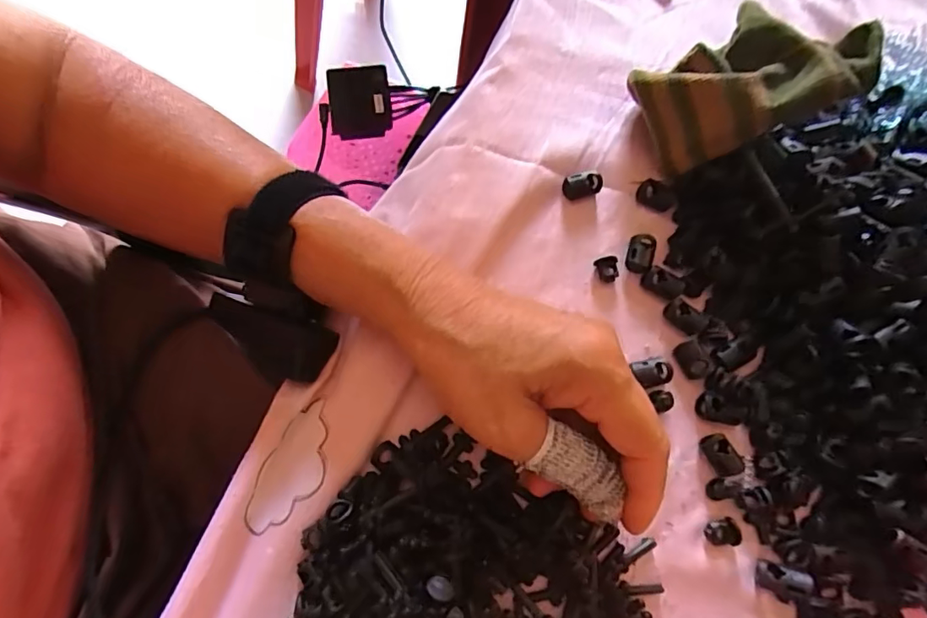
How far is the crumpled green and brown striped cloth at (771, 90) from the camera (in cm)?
28.3
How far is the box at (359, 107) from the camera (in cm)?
66.5
